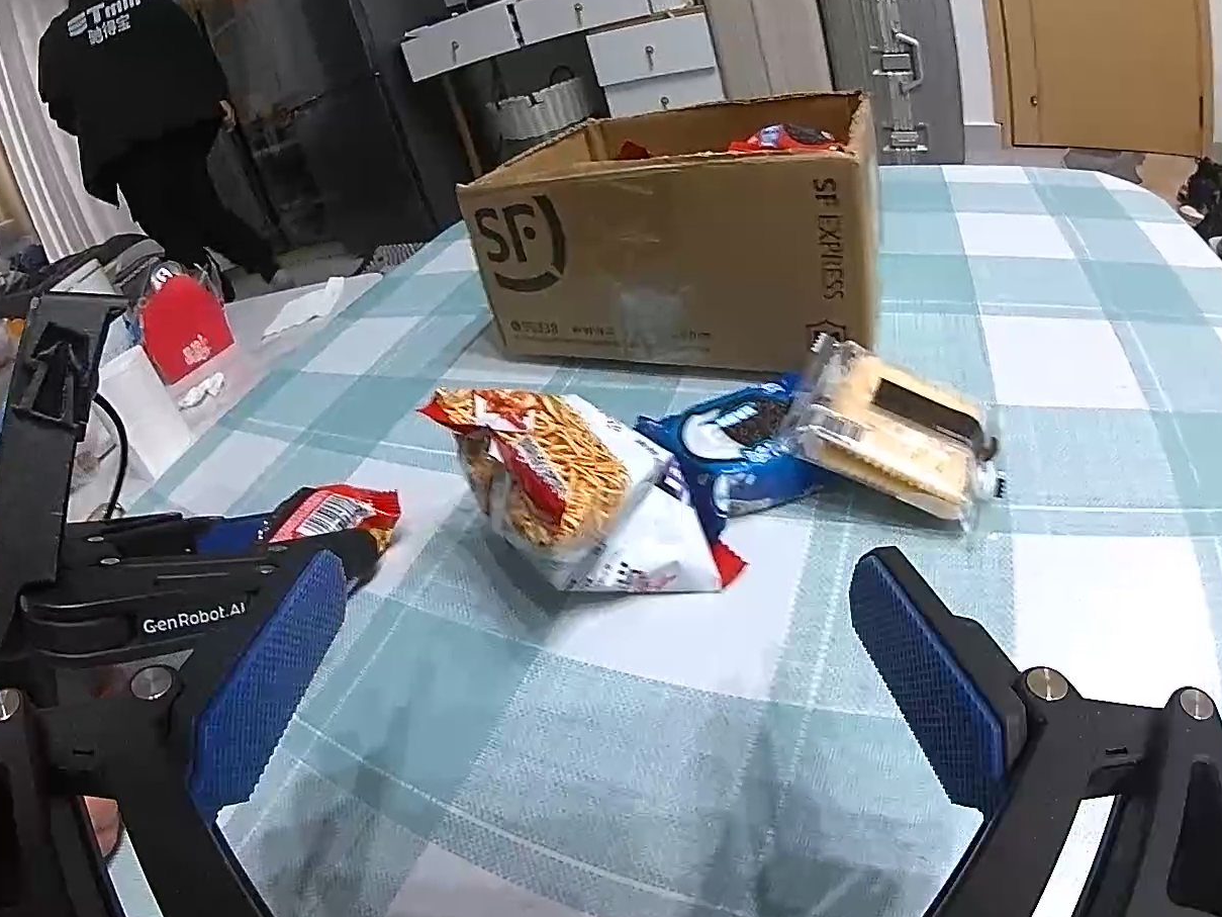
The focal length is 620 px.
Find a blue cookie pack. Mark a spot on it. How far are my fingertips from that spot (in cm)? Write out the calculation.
Where the fingertips would meet: at (599, 549), depth ≈ 12.9 cm
Blue cookie pack: at (739, 467), depth ≈ 20.0 cm
Ahead = object depth − fingertip depth = 20.0 − 12.9 = 7.1 cm
Right of the fingertips ≈ 4.7 cm
Down from the fingertips ≈ -0.7 cm
Straight-line distance = √(ahead² + right² + down²) = √(7.1² + 4.7² + (-0.7)²) = 8.5 cm
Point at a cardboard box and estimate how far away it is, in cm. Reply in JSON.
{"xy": [694, 253], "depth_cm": 25.7}
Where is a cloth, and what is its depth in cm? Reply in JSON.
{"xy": [508, 783], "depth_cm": 15.2}
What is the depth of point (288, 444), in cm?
34.9
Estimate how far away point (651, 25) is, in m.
1.519
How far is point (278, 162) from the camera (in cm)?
229.0
